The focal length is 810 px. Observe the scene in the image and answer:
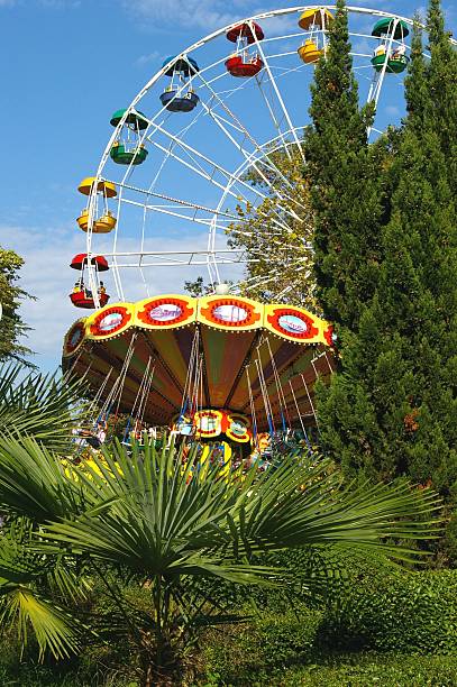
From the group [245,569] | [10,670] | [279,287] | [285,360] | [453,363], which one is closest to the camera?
[245,569]

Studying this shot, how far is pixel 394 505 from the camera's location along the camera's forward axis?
196 inches

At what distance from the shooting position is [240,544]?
14.7 ft

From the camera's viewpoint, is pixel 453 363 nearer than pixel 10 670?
No

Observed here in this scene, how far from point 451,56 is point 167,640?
28.4 feet

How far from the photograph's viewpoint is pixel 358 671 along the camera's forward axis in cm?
600

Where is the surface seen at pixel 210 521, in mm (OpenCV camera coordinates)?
(-95, 937, 4238)

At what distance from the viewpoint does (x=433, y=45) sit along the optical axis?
10.7 meters

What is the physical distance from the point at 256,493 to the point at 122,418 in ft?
65.8

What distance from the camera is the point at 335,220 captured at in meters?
10.0

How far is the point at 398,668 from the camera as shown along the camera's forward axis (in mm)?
6223

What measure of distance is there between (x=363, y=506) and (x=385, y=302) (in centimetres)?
473

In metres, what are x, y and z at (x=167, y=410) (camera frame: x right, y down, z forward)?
(-1.34, 1.48, 17.84)

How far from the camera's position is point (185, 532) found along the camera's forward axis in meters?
4.27

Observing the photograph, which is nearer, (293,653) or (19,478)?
(19,478)

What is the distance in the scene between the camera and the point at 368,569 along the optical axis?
7484 mm

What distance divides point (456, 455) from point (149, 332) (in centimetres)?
742

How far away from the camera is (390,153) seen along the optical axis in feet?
35.8

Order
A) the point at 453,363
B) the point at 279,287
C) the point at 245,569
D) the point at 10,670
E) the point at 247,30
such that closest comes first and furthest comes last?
the point at 245,569 → the point at 10,670 → the point at 453,363 → the point at 247,30 → the point at 279,287

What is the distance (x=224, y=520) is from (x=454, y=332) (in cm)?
517

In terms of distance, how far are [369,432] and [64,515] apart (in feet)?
16.3

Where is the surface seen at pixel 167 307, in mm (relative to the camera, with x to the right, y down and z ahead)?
(-1086, -654, 14422)
